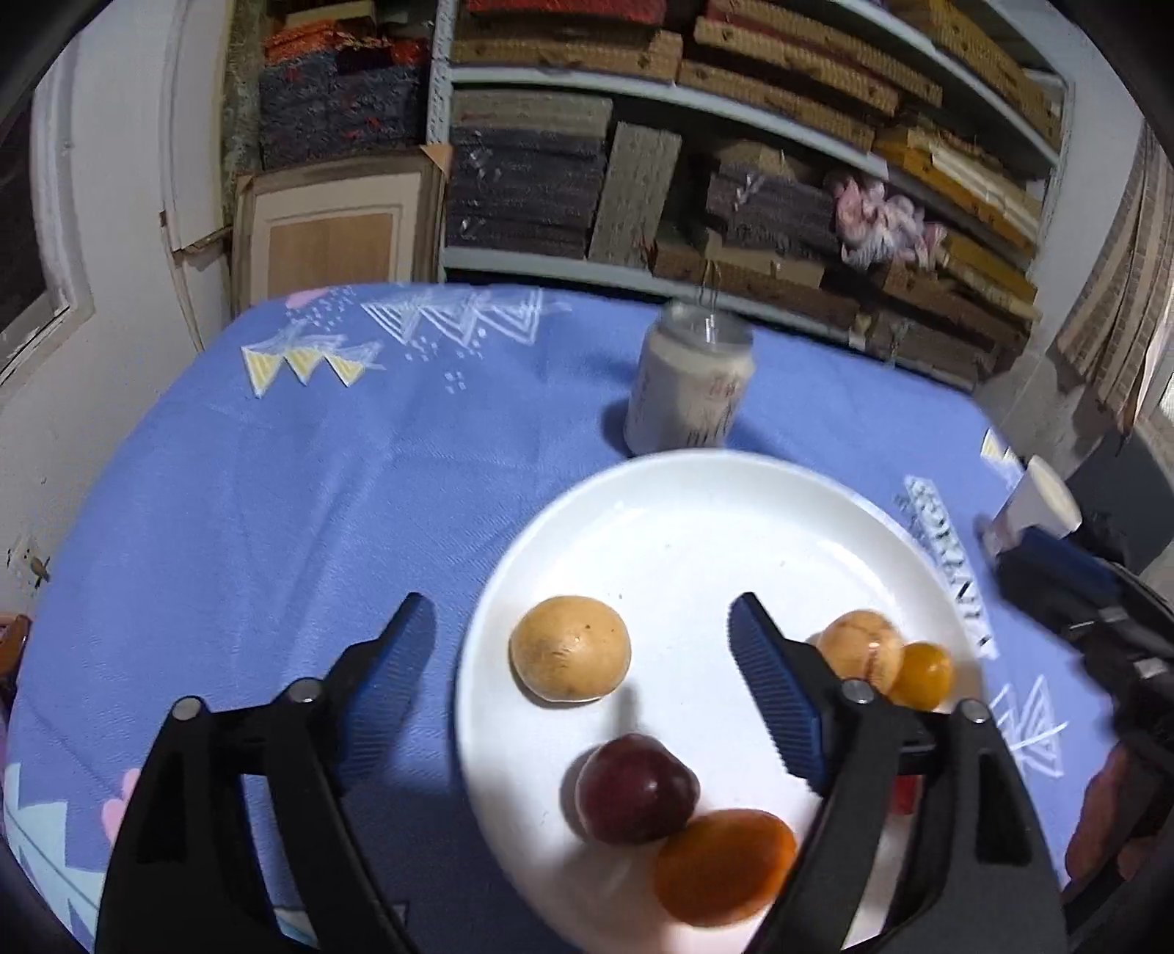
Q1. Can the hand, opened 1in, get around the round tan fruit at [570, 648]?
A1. No

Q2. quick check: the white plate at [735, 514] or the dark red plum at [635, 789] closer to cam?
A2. The dark red plum

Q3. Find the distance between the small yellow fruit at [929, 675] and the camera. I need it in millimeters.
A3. Around 147mm

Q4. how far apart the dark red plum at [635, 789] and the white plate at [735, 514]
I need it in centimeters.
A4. Around 15.8cm

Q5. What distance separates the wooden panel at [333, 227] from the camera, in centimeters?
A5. Around 88.0cm

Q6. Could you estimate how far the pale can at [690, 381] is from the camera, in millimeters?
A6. Around 224mm

